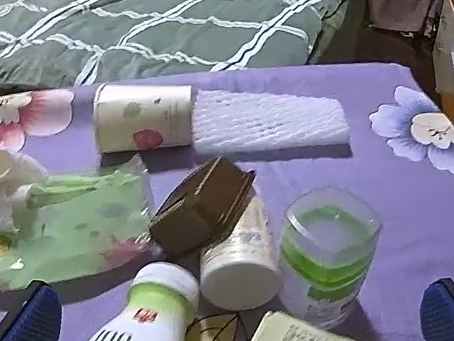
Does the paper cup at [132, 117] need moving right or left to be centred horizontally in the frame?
right
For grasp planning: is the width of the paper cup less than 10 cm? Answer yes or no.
yes
